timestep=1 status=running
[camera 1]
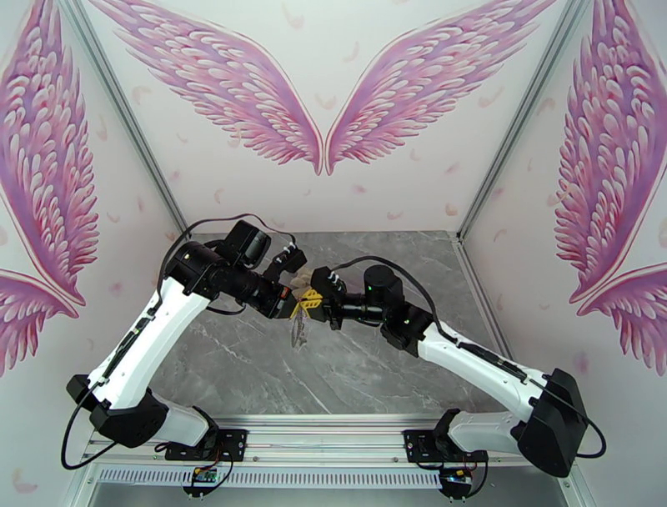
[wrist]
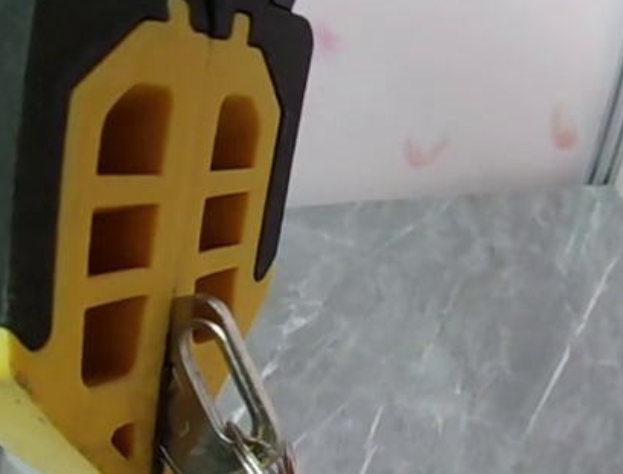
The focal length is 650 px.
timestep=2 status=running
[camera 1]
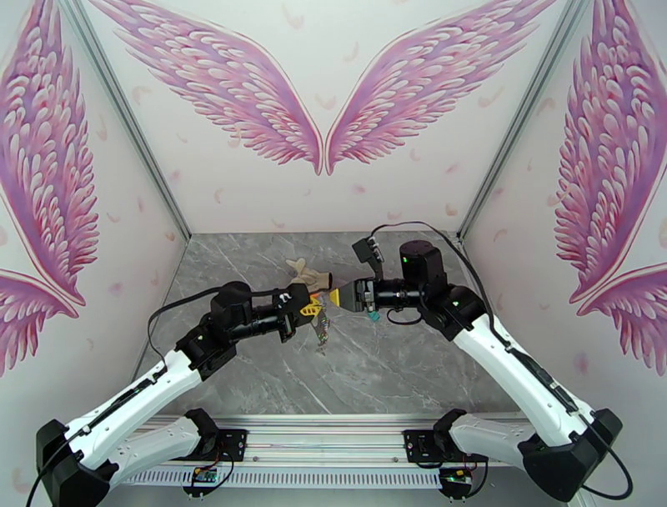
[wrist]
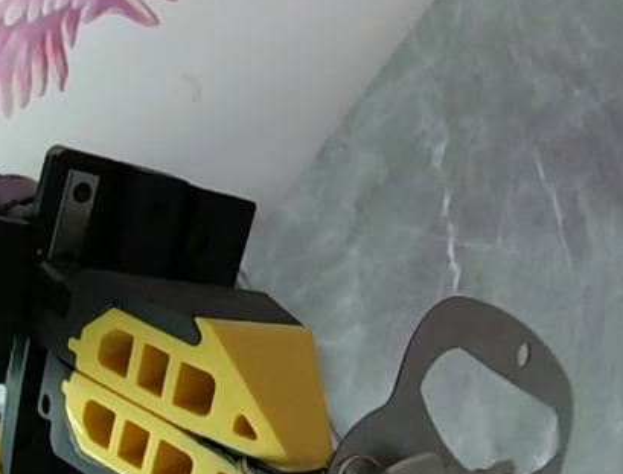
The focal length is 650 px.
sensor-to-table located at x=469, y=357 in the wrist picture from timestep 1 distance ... 54 centimetres
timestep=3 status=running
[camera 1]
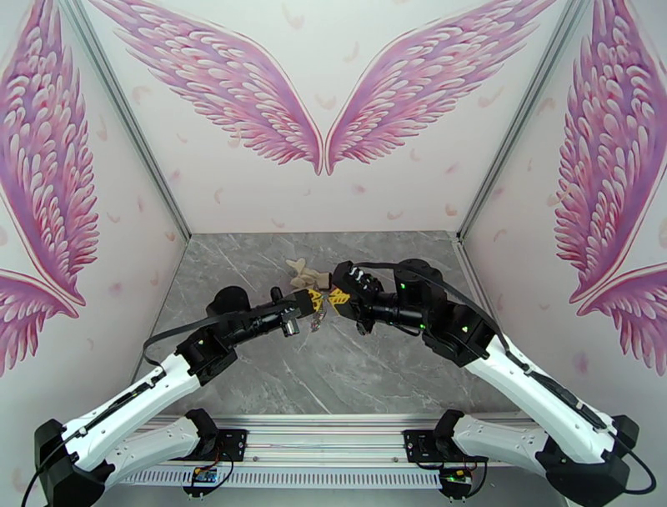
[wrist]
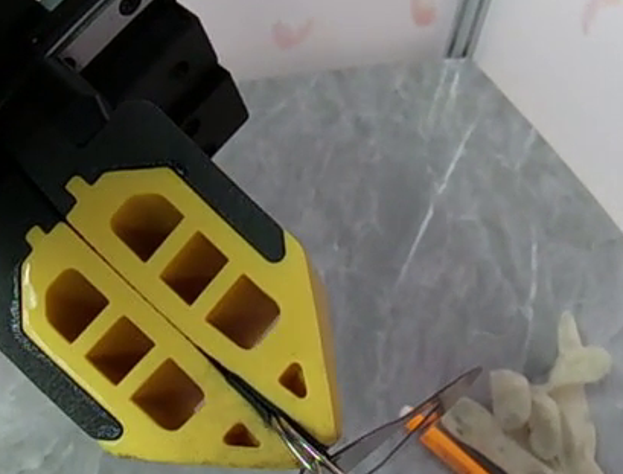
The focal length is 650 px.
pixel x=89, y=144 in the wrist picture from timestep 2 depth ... 70 centimetres
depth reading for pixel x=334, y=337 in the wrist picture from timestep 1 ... 55 centimetres
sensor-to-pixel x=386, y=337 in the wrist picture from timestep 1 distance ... 55 centimetres
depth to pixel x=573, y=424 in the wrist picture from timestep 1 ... 48 centimetres
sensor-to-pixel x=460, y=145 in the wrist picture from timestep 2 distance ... 59 centimetres
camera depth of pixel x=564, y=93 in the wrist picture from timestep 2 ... 52 centimetres
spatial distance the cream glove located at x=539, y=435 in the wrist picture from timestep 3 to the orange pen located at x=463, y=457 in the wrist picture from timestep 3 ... 7 centimetres
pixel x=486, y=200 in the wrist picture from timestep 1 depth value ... 74 centimetres
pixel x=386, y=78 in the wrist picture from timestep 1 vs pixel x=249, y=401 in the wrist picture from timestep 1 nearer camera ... Pixel x=249, y=401 in the wrist picture from timestep 1
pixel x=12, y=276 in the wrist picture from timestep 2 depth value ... 18 centimetres
